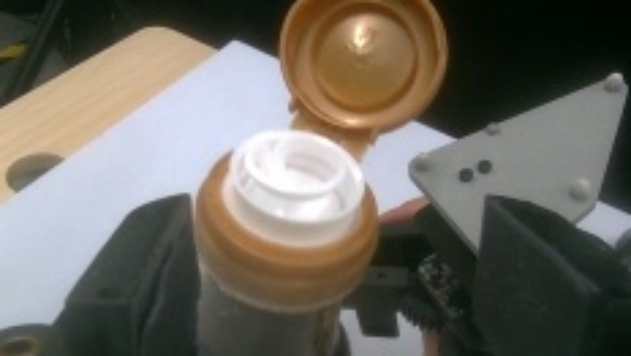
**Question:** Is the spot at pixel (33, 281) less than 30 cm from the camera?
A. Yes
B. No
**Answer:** B

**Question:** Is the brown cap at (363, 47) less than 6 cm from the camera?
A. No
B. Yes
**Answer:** A

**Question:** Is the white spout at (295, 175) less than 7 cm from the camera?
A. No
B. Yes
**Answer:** A

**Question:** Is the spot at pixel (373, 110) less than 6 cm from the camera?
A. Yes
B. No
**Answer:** B

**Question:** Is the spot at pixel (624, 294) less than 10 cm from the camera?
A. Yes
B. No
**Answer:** A

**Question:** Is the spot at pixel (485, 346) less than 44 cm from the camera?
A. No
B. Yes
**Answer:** B

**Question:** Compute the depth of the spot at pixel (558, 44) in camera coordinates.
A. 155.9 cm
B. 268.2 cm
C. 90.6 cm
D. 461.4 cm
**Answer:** C

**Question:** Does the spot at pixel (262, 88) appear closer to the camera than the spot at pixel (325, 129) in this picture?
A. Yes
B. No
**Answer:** B

